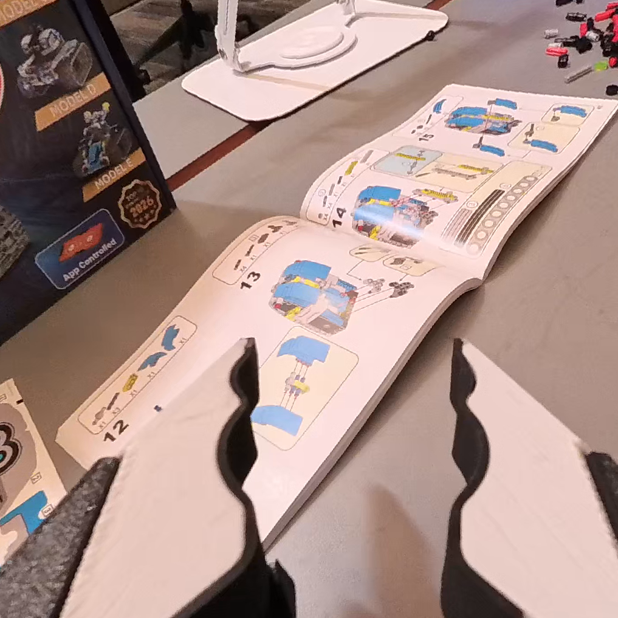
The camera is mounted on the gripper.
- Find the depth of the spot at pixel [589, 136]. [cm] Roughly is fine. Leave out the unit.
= 30
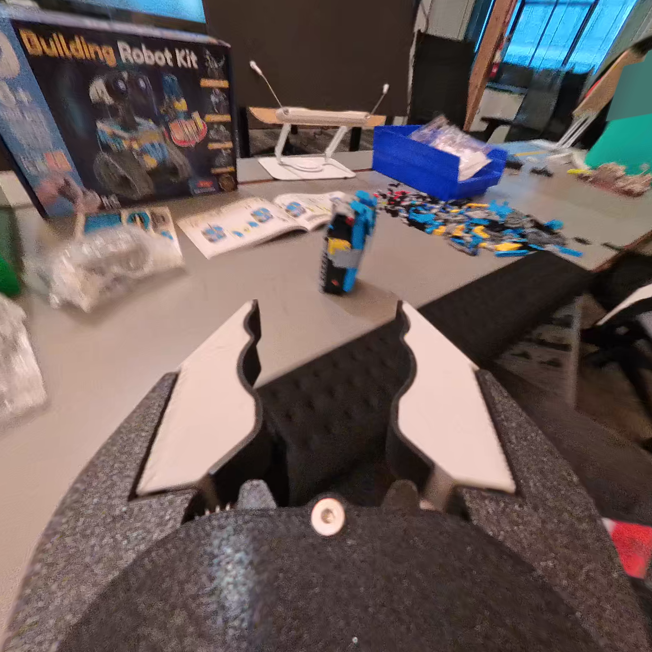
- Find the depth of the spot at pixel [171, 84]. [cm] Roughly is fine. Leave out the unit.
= 45
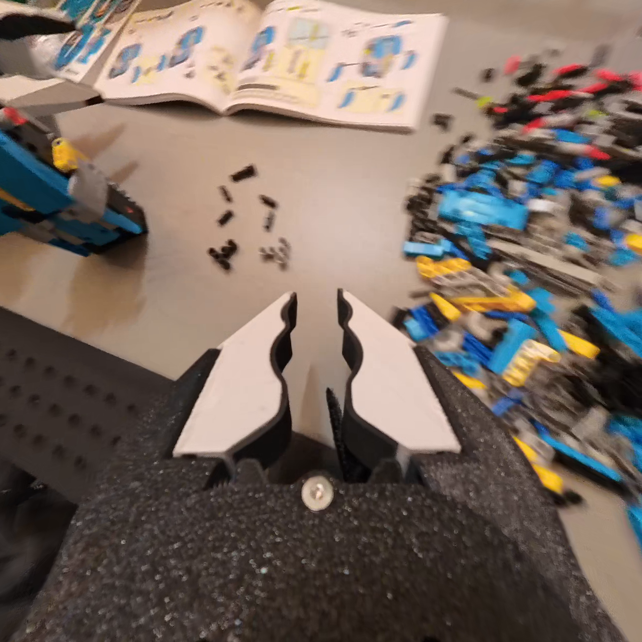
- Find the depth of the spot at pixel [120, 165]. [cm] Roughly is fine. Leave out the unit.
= 28
